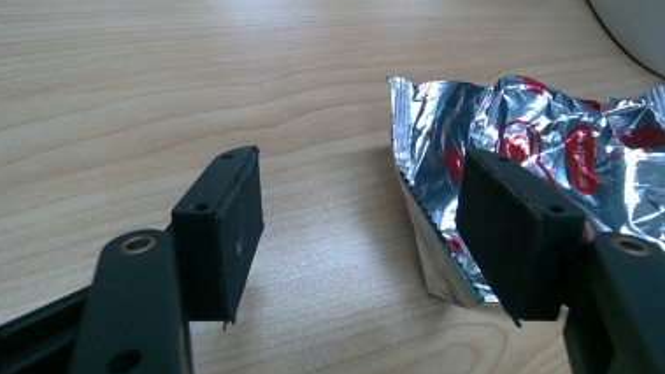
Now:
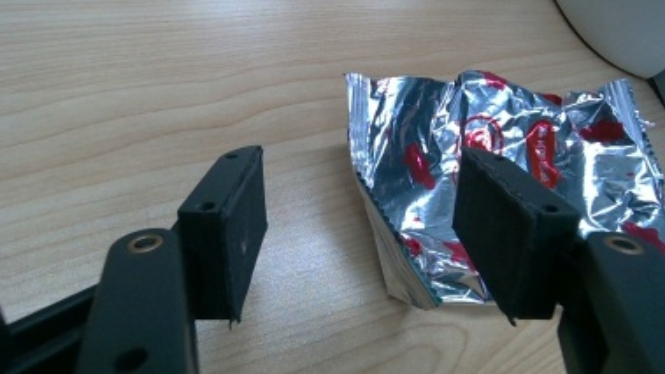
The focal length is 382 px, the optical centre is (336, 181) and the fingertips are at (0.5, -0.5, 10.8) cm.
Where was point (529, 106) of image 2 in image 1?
[568, 111]
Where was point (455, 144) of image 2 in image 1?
[494, 148]
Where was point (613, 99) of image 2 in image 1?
[656, 105]
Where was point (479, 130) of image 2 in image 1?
[518, 135]
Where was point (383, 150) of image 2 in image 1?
[424, 152]
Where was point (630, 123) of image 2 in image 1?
out of view
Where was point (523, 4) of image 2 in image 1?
[559, 11]
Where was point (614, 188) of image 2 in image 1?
[658, 195]
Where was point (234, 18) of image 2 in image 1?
[276, 24]
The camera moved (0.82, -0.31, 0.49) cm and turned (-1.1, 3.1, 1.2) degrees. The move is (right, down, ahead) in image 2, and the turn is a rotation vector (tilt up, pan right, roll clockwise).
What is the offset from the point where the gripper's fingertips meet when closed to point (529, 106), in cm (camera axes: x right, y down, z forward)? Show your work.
Match in image 1: (568, 111)
Lens distortion: small, but the parallax is too slight for a reliable depth
Estimated depth ≈ 17.3 cm
Right of the camera = (x − centre x) × depth ÷ focal length = (529 − 336) × 17.3 ÷ 382 = 8.7 cm
Down from the camera = (y − centre y) × depth ÷ focal length = (106 − 181) × 17.3 ÷ 382 = -3.4 cm
From the fingertips = (right, down, depth) − fingertips = (8.7, -3.4, 17.3) − (0.5, -0.5, 10.8) = (8.2, -2.9, 6.5) cm
Would the fingertips close on that exact spot? no
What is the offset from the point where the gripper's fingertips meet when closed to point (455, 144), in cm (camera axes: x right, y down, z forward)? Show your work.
Match in image 1: (494, 148)
Lens distortion: small
Without the rotation = (494, 148) rotated by (1.1, -3.1, -1.2) degrees = (470, 138)
Parallax in x = 470 − 455 = 15 px
Pixels from centre = 470 − 336 = 134 px
Depth = (focal length × move right − pixels from centre × move ahead) ÷ parallax = (382 × 0.82 − 134 × 0.49) ÷ 15 = (313.24 − 65.66) ÷ 15 = 247.58 ÷ 15 = 16.5 cm
Right of the camera = (x − centre x) × depth ÷ focal length = (455 − 336) × 16.5 ÷ 382 = 5.1 cm
Down from the camera = (y − centre y) × depth ÷ focal length = (144 − 181) × 16.5 ÷ 382 = -1.6 cm
From the fingertips = (right, down, depth) − fingertips = (5.1, -1.6, 16.5) − (0.5, -0.5, 10.8) = (4.6, -1.1, 5.7) cm
Would the fingertips close on that exact spot? no
